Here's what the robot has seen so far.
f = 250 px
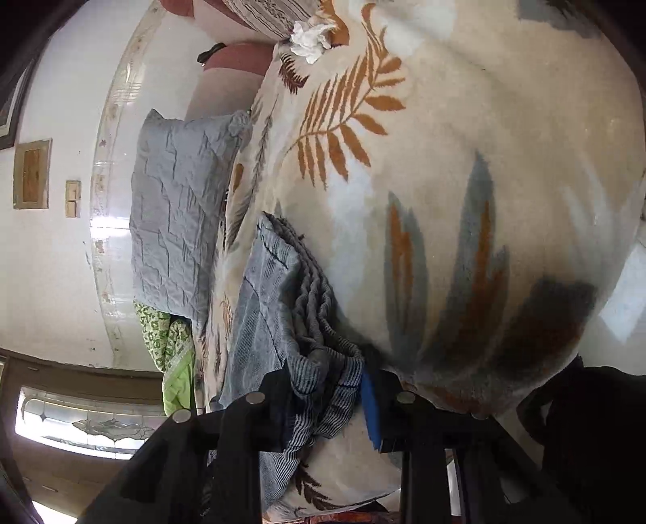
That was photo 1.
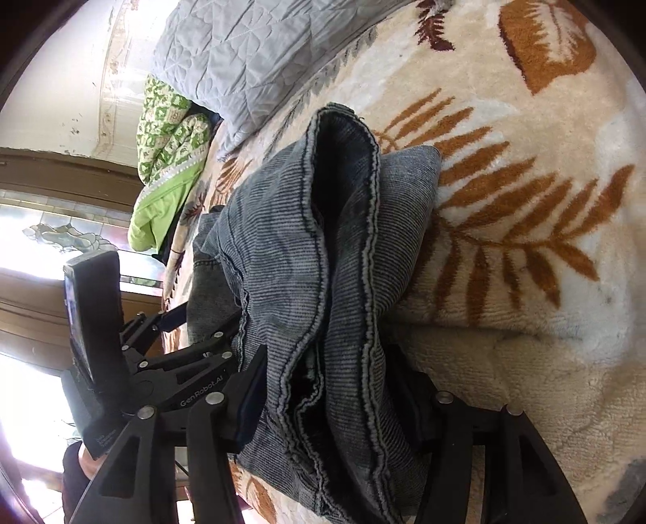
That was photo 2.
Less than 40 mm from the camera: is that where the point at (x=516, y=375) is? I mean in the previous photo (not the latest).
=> No
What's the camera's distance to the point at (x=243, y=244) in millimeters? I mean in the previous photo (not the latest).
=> About 277 mm
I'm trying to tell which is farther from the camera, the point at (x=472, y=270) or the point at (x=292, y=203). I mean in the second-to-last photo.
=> The point at (x=292, y=203)
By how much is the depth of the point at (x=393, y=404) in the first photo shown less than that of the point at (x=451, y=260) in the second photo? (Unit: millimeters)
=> 27 mm
